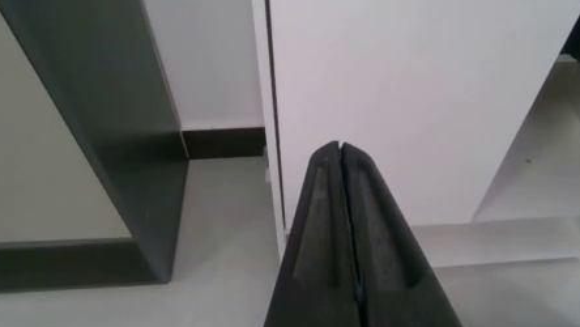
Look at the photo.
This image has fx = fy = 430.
Comparing how far the closed white door seen at (438, 52) and the surface at (537, 294) are from the camera, the farther is the surface at (537, 294).
A string stretched from the surface at (68, 253) to the closed white door seen at (438, 52) would measure 23.4 inches.
The image puts the surface at (94, 187) at a depth of 18.7 inches.
The surface at (342, 94) appears at a camera distance of 15.2 inches.
From the camera's viewpoint, the closer of the surface at (68, 253) and the surface at (29, 16) is the surface at (29, 16).
In camera coordinates, the surface at (0, 18) has a depth of 12.9 inches.
From where the picture was taken, the surface at (38, 137) is about 16.4 inches away.
Measured point to point, the surface at (342, 94) and the surface at (38, 137) are 11.4 inches apart.
